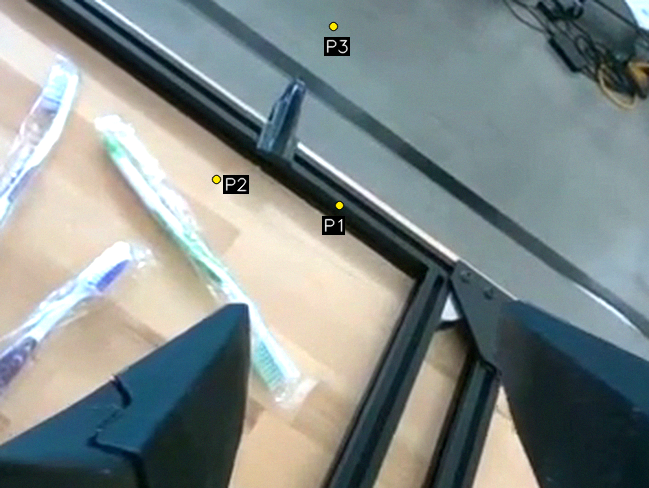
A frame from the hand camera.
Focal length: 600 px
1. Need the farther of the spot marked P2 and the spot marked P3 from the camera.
I'd go with the spot marked P3.
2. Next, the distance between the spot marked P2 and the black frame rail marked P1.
Roughly 0.08 meters in a straight line.
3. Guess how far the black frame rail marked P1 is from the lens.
Somewhere near 0.41 meters.
